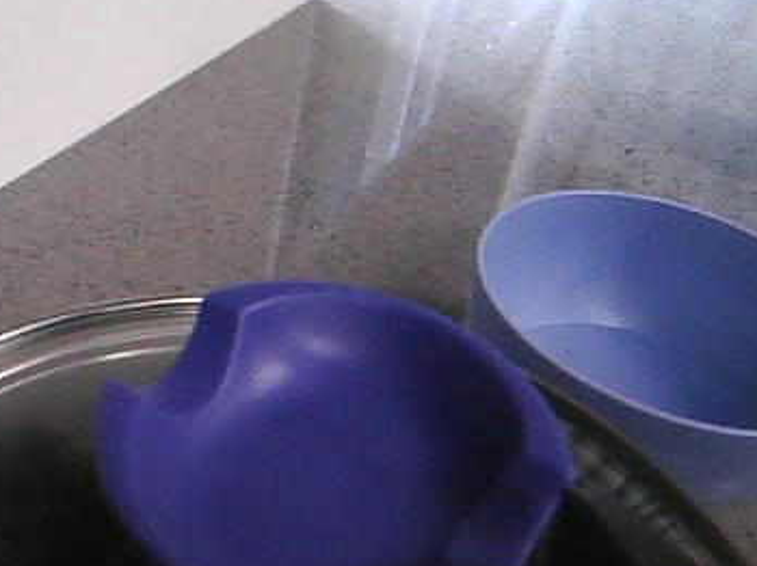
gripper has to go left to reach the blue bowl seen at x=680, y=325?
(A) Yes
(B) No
(B) No
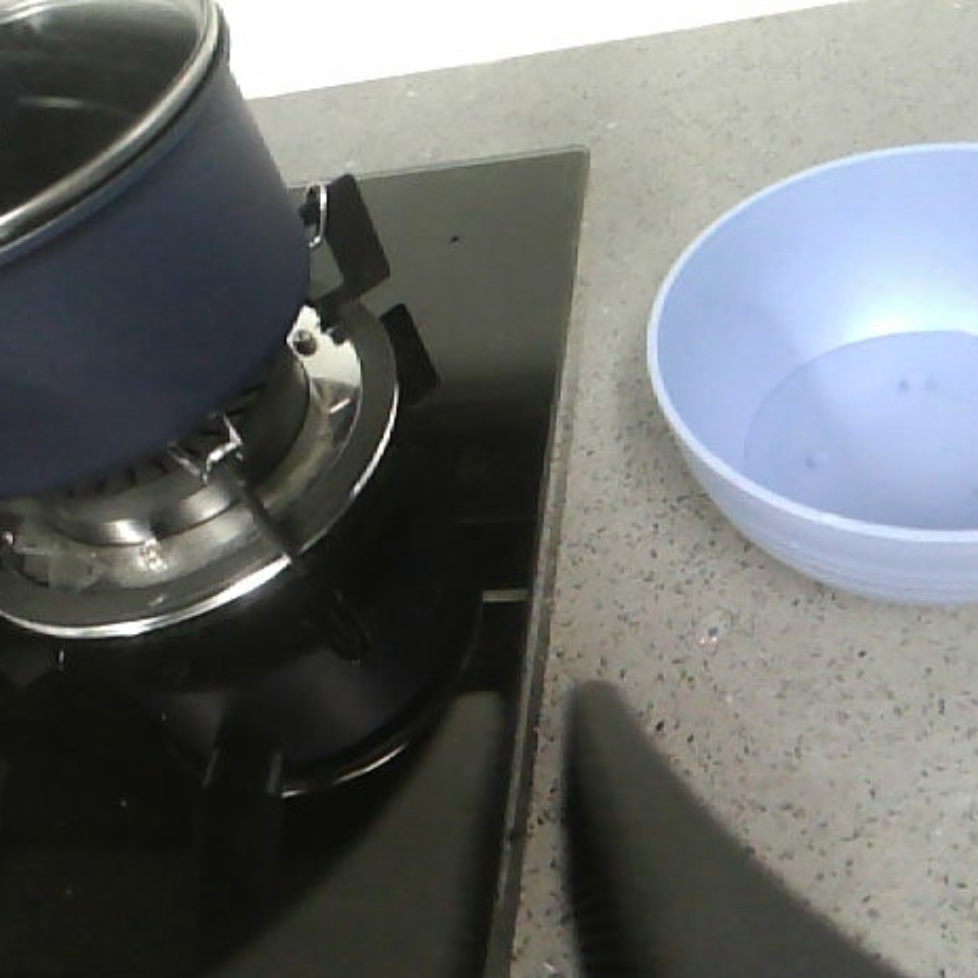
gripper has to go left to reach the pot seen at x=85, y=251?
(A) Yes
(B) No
(A) Yes
